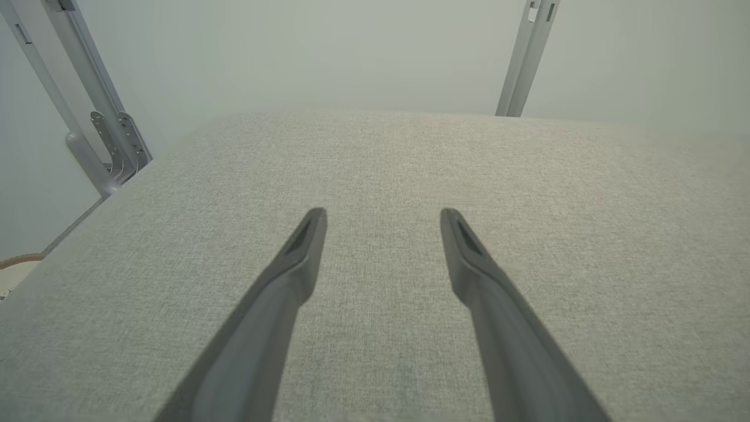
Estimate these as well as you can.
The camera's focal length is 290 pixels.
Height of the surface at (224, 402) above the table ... 4.2 inches
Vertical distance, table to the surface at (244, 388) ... 4.2 inches
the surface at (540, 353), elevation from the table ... 4.3 inches
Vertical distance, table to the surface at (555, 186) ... 0.0 inches
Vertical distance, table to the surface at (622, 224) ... 0.0 inches
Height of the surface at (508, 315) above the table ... 4.2 inches
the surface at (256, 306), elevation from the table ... 4.2 inches
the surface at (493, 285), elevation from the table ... 4.2 inches
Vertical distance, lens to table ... 6.8 inches
